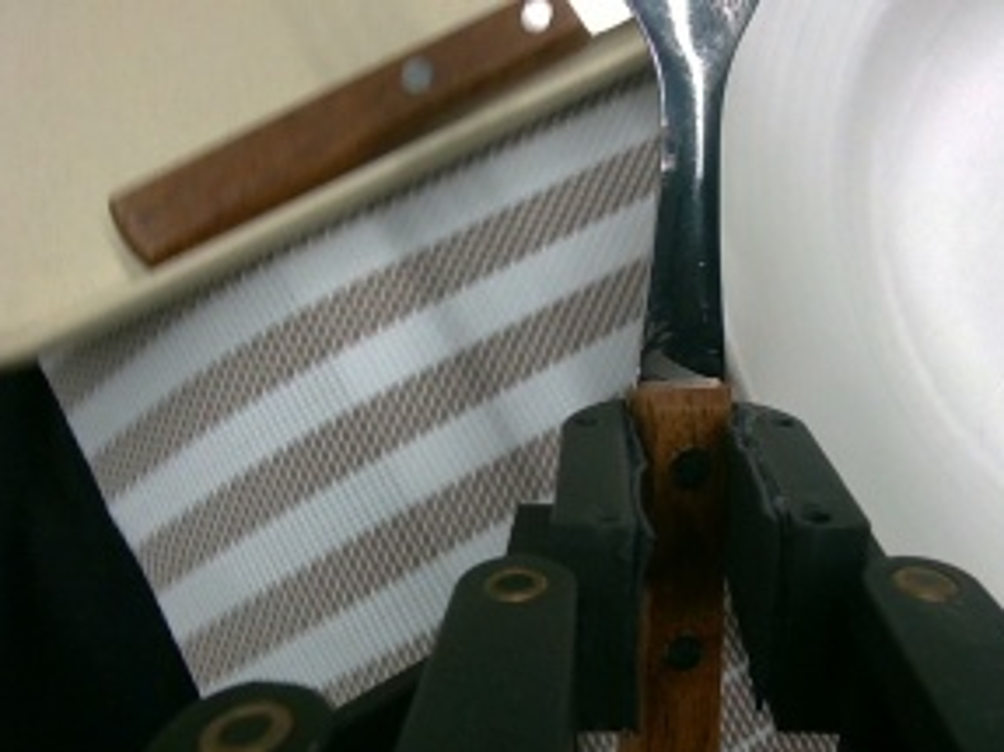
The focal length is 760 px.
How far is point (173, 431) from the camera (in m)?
0.145
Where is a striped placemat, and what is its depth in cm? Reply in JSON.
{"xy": [320, 414], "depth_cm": 14.8}
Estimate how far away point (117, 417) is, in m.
0.145
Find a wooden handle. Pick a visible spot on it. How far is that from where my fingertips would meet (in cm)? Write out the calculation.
Where the fingertips would meet: pixel (673, 477), depth ~ 11.2 cm
Wooden handle: pixel (407, 96), depth ~ 14.4 cm
Ahead = object depth - fingertip depth = 14.4 - 11.2 = 3.2 cm
Right of the fingertips ~ -4.8 cm
Down from the fingertips ~ -7.0 cm
Straight-line distance = sqrt(ahead**2 + right**2 + down**2) = sqrt(3.2**2 + (-4.8)**2 + (-7.0)**2) = 9.1 cm
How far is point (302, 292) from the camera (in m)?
0.150
